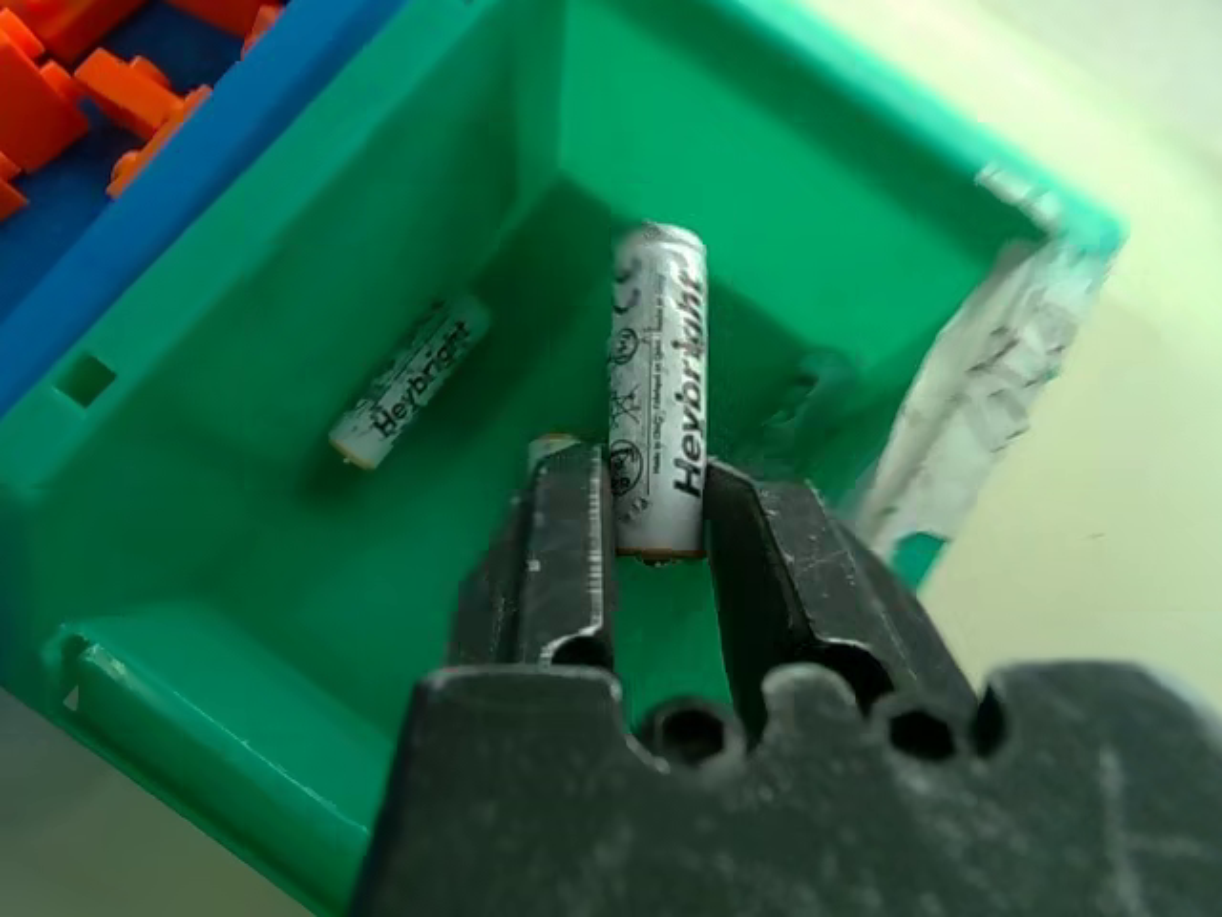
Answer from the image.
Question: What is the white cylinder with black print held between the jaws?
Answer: It's a Heybright battery.

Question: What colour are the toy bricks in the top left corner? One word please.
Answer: Orange

Question: Compare the battery near (655, 381) with the green bin near (287, 633): which one is closer to the camera?
Answer: the battery

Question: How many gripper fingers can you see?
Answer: There are two gripper fingers in view.

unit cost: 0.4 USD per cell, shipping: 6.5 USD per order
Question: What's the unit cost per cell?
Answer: 0.4 USD per cell

